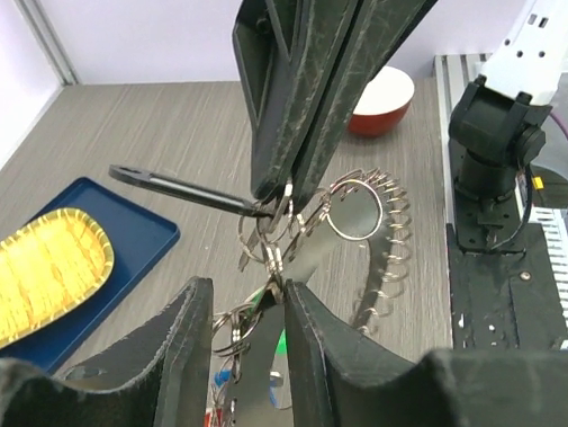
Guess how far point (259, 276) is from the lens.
approximately 0.524 metres
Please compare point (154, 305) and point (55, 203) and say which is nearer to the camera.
point (154, 305)
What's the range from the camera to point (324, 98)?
approximately 0.124 metres
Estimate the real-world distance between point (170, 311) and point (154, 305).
approximately 0.433 metres
